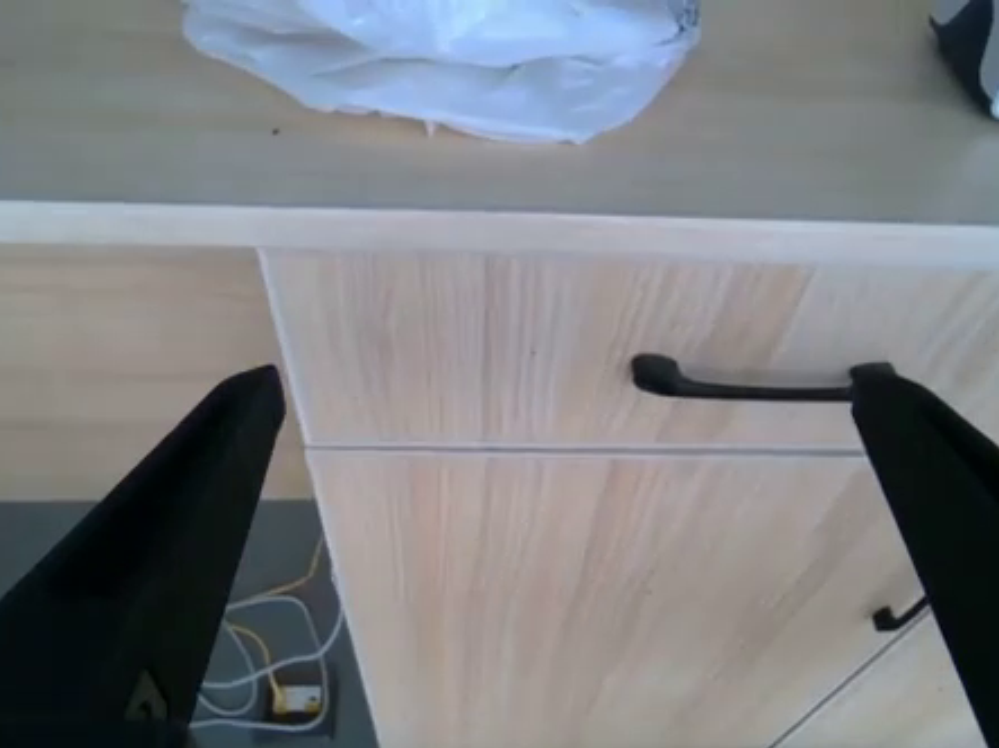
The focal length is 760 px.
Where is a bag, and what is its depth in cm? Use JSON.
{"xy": [533, 70], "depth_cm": 28.8}
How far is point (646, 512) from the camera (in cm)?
43.0
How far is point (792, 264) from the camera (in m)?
0.287
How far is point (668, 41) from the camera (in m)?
0.298
